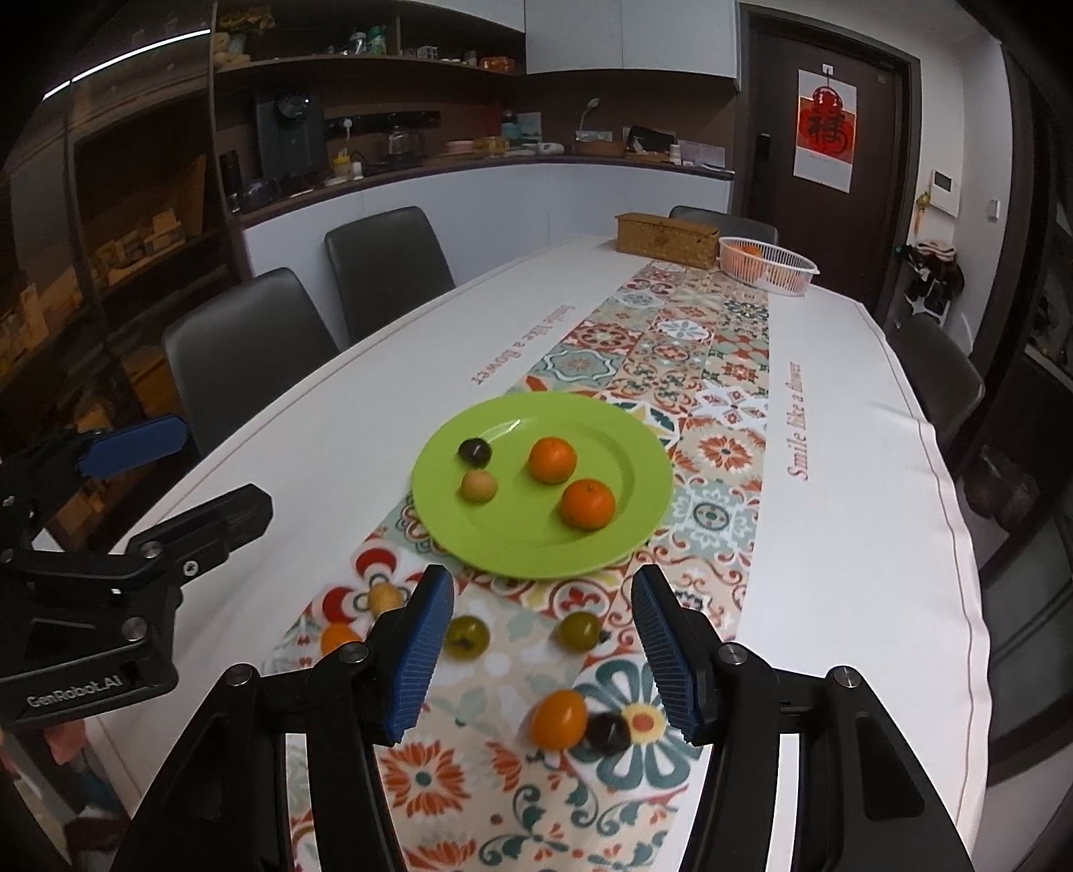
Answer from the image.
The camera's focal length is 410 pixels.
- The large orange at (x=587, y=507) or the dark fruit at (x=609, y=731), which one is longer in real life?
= large orange
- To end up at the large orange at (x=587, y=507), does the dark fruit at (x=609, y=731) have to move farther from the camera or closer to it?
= farther
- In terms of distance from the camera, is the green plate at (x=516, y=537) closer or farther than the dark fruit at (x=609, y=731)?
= farther
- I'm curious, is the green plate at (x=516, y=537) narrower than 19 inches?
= Yes.
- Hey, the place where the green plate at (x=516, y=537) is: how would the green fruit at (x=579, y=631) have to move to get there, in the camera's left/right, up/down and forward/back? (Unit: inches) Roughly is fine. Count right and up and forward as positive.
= (-2, 2, 3)
